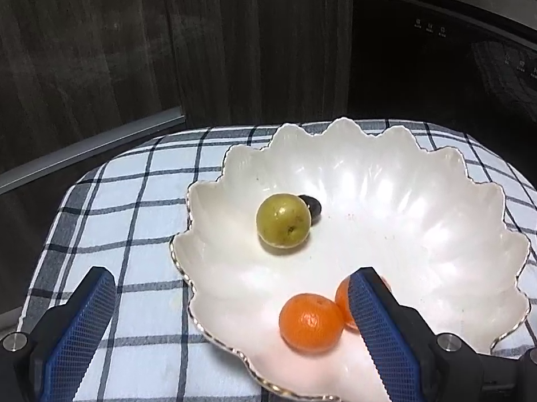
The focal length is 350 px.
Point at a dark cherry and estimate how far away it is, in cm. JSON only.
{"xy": [313, 205], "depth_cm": 32.4}
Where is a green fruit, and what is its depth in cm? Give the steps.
Location: (283, 218)
Endpoints: (255, 221), (310, 221)
Size in the image = 310 - 255 = 55 px
Actual size ≈ 4.7 cm
Distance from the camera = focal length * actual size / size in the image = 350 * 4.7 / 55 = 29.9 cm
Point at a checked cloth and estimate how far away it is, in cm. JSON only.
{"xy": [133, 201], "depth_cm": 38.1}
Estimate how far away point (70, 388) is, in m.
0.071
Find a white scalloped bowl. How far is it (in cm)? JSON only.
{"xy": [435, 201], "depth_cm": 30.7}
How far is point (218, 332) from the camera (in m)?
0.203
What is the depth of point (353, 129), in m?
0.353
